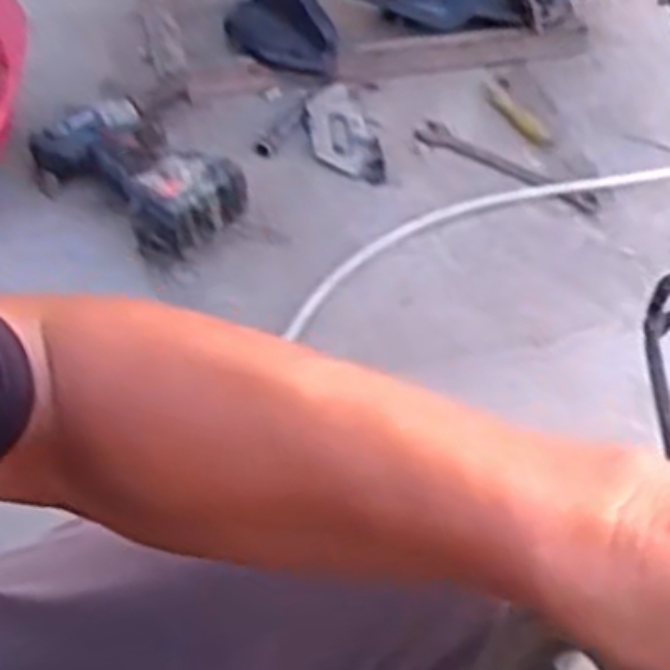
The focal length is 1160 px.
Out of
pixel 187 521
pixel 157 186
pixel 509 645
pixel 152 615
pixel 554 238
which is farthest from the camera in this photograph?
pixel 554 238

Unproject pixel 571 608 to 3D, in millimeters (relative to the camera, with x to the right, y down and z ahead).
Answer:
(61, 71, 300)

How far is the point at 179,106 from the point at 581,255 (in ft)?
1.725

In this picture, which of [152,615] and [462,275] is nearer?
[152,615]

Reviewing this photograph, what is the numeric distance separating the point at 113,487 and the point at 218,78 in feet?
3.695

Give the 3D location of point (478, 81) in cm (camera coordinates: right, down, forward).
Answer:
(19.0, -33.4, 152.0)

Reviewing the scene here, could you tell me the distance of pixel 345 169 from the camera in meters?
1.407

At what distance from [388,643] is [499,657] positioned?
0.301 m

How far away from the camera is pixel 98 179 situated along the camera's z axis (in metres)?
1.344

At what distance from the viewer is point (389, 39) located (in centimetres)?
155.9

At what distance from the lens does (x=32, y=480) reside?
430mm

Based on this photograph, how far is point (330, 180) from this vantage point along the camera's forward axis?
140.5cm

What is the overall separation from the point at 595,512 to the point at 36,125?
1.199m

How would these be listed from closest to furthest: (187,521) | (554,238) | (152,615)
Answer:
1. (187,521)
2. (152,615)
3. (554,238)

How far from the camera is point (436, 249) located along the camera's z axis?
135.6 centimetres

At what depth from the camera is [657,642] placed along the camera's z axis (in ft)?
0.944

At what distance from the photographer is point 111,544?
1.758 feet

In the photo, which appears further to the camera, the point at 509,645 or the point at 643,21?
the point at 643,21

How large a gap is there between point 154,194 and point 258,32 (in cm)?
37.5

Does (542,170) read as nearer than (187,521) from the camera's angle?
No

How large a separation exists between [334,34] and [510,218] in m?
0.358

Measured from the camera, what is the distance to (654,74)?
1509mm

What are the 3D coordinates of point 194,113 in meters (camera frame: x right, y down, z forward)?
(-0.174, -0.275, 1.449)
